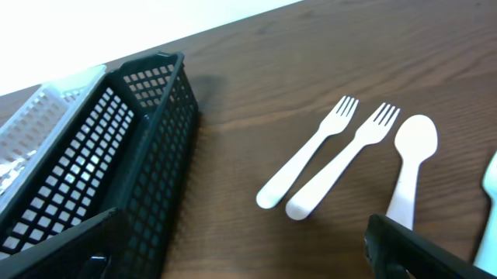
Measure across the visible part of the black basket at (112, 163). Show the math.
Actual span ≈ 13.9 cm
Edge pixels: (52, 145), (182, 177)
Span in pixels = √((182 - 52)² + (177 - 145)²) = 134 px
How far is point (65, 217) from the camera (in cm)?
26.9
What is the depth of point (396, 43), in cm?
34.8
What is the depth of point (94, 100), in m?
0.317
